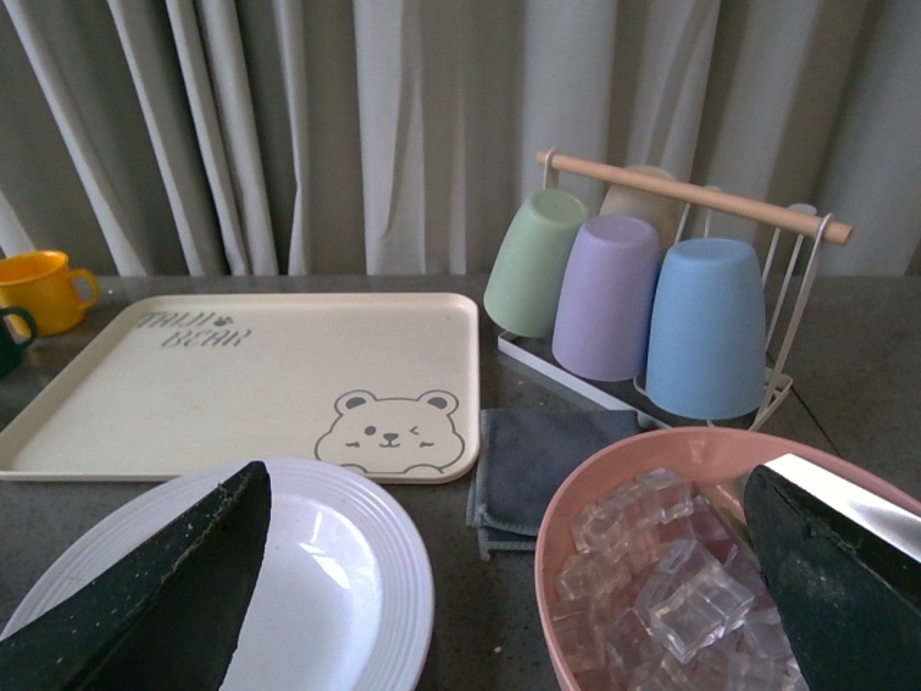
(1) Project the fingertip-to-bear-print serving tray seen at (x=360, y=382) vector onto the approach axis: how long is it?
Solution: 356 mm
(2) Identify whether the end effector should move up or down in the wrist image to point at the plate seen at (x=340, y=615).
Solution: down
(3) I need to know whether the grey cloth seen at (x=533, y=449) is less than 140 mm from the hand's fingertips. Return a boolean.
Solution: false
(4) How far past the fingertips, in the pointing direction, is the plate seen at (x=340, y=615)?
Solution: 126 mm
(5) In the left-right direction, how far is the plate seen at (x=340, y=615) from the fingers?
Solution: left by 76 mm
(6) Would a move to the left bring the gripper in line with the bear-print serving tray? Return a boolean.
Solution: true
